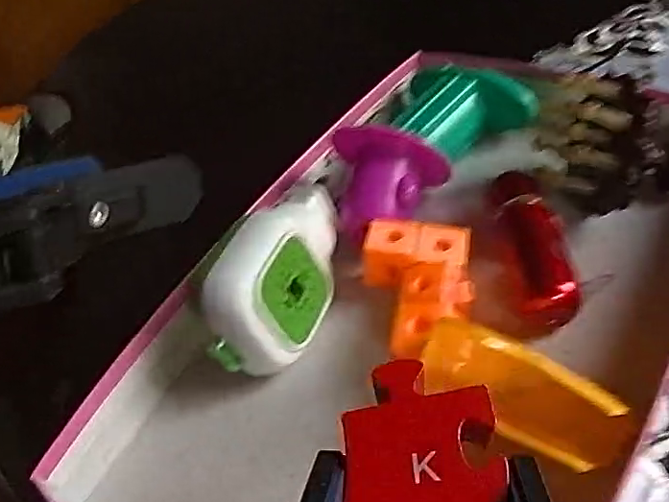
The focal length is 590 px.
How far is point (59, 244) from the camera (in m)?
0.112
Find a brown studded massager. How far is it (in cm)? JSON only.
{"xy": [606, 138], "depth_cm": 21.7}
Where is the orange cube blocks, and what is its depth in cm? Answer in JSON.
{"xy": [418, 268], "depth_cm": 22.5}
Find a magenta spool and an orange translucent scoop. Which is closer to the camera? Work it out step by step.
Magenta spool: at (380, 177), depth ≈ 24.6 cm
Orange translucent scoop: at (524, 393), depth ≈ 17.6 cm
Depths: 17.6 < 24.6
Answer: orange translucent scoop
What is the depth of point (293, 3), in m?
0.504
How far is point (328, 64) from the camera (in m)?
0.397
